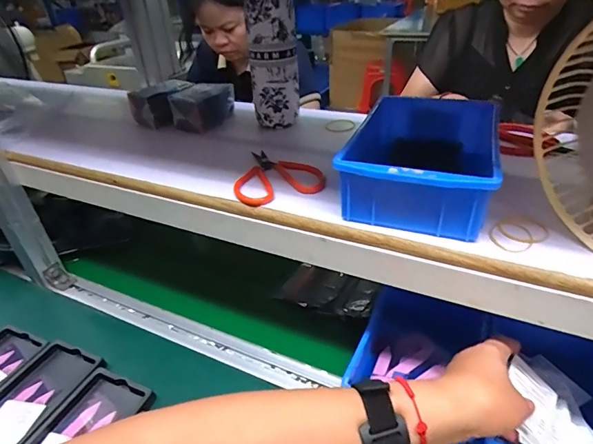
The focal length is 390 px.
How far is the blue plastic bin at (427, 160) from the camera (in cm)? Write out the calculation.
Edges: (332, 164), (501, 164)
Physical size across the line of sight ≈ 17.1 cm
Apparent size = 501 - 332 = 169 px
Distance from the camera = focal length * physical size / apparent size = 390 * 17.1 / 169 = 39.5 cm
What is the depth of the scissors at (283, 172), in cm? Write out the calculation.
Edges: (233, 192), (325, 178)
Physical size across the line of sight ≈ 10.7 cm
Apparent size = sqrt((325 - 233)^2 + (192 - 178)^2) = 93 px
Distance from the camera = focal length * physical size / apparent size = 390 * 10.7 / 93 = 44.9 cm
